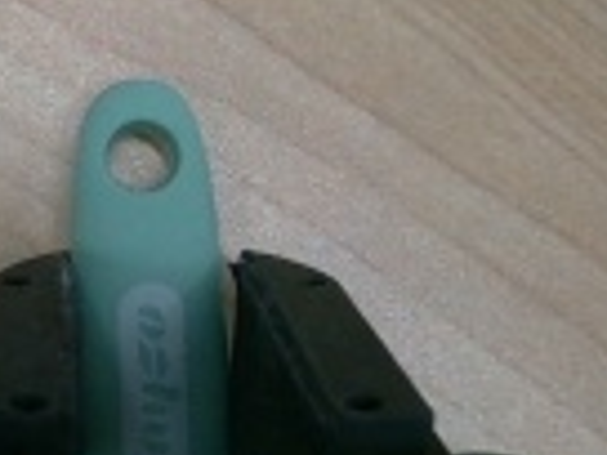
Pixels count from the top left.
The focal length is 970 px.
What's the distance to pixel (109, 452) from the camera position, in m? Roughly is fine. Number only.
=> 0.09
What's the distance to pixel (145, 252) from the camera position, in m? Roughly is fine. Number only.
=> 0.09
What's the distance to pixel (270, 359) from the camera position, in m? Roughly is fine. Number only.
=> 0.08
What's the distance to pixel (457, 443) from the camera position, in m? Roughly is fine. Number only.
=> 0.12
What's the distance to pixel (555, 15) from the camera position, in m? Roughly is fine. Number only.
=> 0.13
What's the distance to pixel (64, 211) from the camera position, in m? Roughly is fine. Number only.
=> 0.10
